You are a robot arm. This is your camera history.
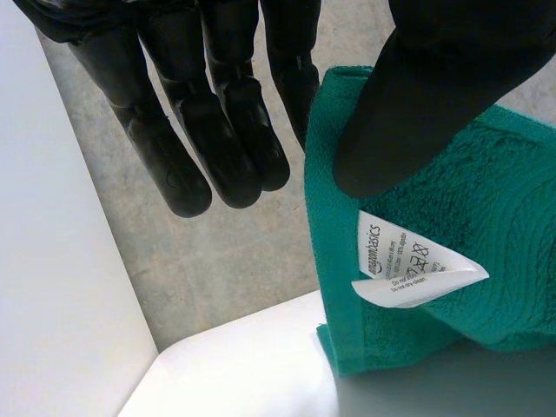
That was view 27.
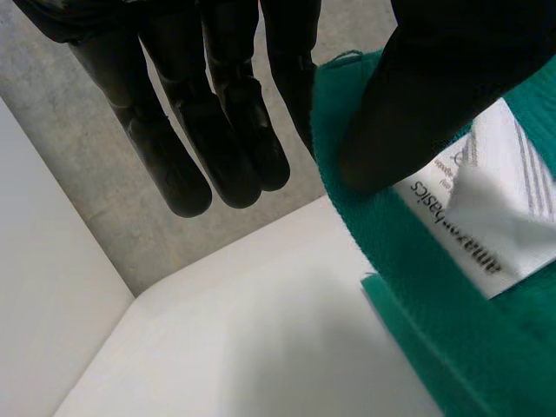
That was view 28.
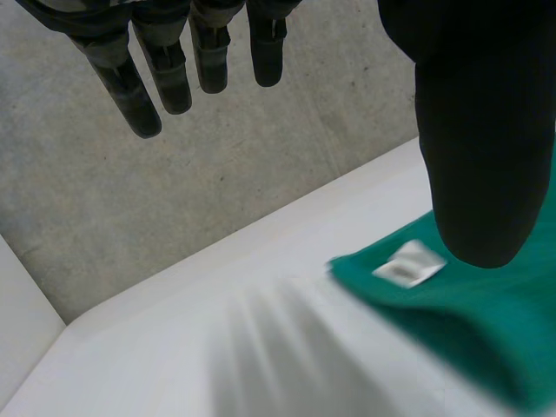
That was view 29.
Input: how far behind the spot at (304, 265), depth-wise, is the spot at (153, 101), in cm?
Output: About 17.4 centimetres.
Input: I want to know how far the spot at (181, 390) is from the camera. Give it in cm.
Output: About 28.5 centimetres.
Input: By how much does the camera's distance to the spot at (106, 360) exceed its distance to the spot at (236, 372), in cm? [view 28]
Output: About 11.8 centimetres.
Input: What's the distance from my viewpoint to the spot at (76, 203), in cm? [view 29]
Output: About 57.2 centimetres.
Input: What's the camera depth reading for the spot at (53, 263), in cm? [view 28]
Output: About 40.7 centimetres.
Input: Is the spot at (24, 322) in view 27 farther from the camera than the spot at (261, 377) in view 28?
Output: Yep.
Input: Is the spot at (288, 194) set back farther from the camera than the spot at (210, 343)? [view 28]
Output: Yep.
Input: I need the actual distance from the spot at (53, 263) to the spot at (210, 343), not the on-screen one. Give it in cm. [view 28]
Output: About 24.2 centimetres.
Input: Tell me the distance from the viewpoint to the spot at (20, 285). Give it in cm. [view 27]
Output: About 35.7 centimetres.
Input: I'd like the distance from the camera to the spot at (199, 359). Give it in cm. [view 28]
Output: About 28.3 centimetres.
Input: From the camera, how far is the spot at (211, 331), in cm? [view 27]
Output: About 59.1 centimetres.
